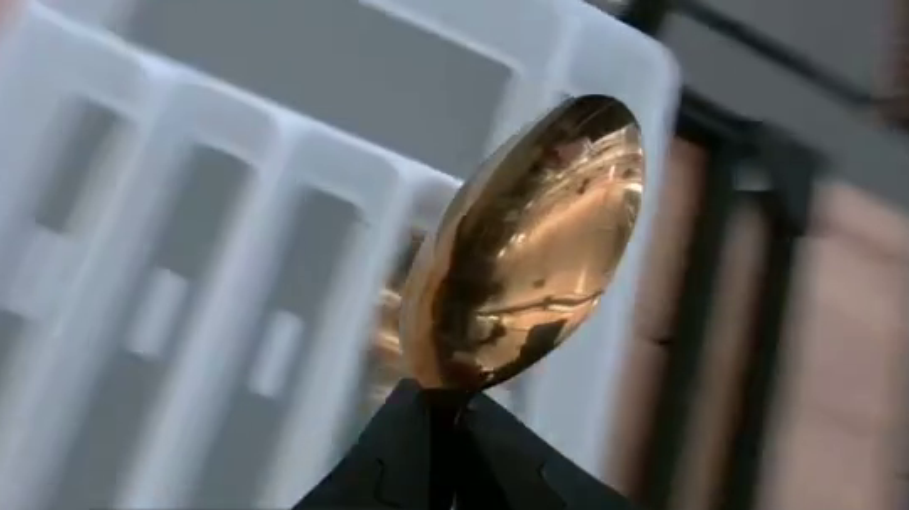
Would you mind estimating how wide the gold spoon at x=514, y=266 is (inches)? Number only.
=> 1.2
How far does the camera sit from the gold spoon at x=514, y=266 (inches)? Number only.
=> 3.5
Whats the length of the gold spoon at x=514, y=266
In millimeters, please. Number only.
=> 59
